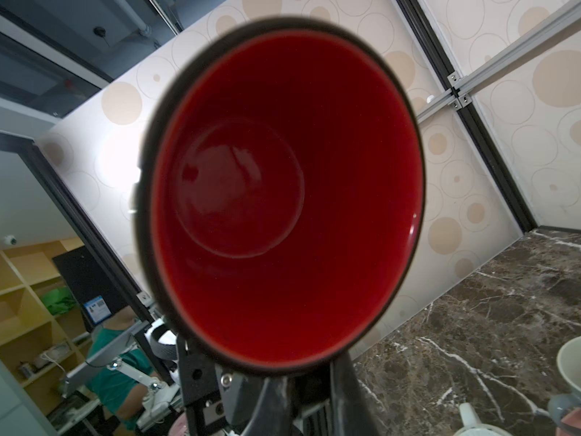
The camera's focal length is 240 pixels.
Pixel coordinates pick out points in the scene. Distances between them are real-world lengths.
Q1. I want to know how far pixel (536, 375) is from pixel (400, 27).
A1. 30.9 in

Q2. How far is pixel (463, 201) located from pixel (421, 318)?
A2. 13.4 in

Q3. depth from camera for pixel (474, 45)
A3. 21.2 in

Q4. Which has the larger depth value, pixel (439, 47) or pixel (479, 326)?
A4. pixel (439, 47)

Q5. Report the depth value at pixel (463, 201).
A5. 26.5 in

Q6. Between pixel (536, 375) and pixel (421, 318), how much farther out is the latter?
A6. 10.3 in

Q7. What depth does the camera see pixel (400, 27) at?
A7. 25.4 in

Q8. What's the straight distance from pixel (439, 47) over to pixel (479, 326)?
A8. 25.7 in

